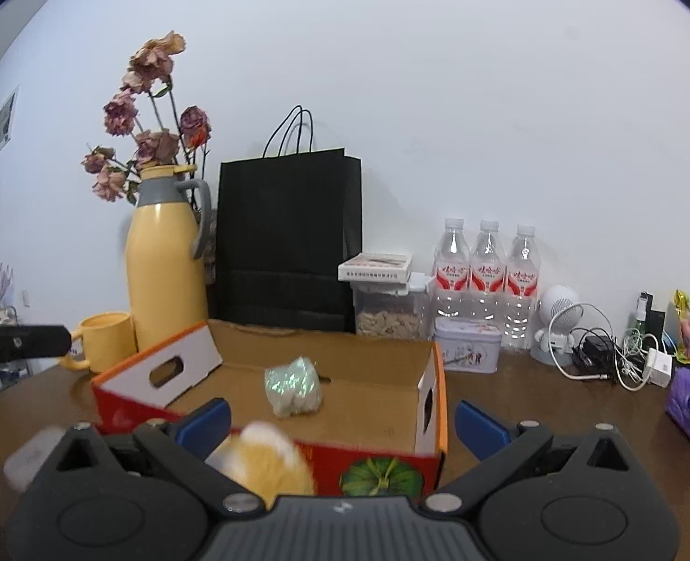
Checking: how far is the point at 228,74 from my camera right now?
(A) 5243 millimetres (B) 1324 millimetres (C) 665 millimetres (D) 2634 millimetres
(C)
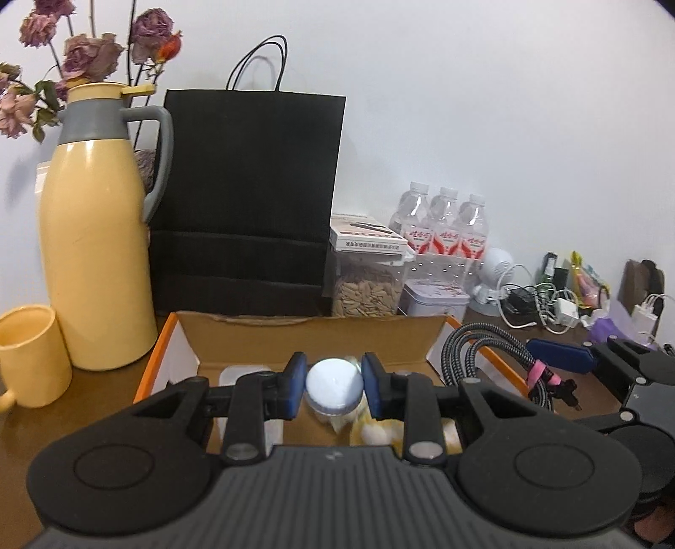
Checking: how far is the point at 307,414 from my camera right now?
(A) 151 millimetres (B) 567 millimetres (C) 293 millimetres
(C)
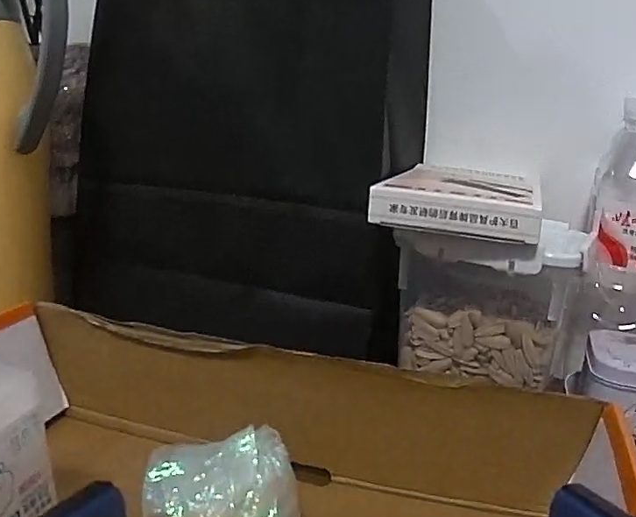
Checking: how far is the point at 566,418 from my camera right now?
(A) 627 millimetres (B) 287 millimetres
(B)
